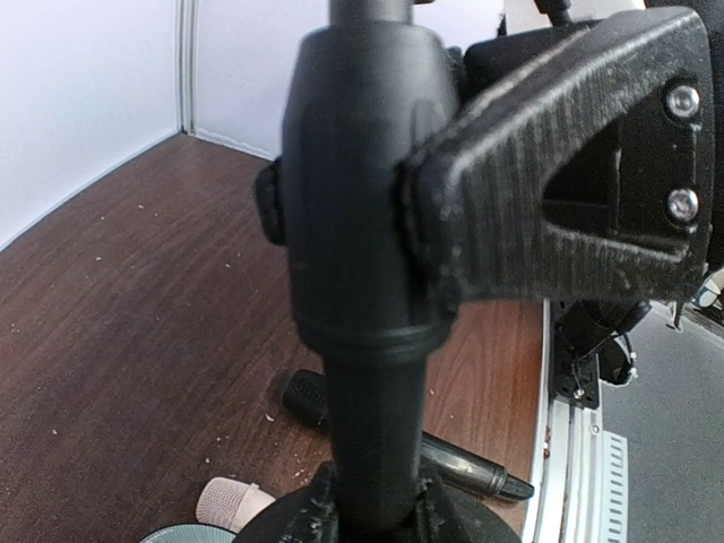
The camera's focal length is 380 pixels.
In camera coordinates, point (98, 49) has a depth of 406 mm.
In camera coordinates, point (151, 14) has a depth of 461 mm.
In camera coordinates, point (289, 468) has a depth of 283 mm.
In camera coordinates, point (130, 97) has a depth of 517 mm.
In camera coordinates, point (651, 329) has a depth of 502 mm.
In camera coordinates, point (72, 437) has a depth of 245 mm.
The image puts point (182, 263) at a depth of 414 mm.
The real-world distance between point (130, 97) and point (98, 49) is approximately 118 mm.
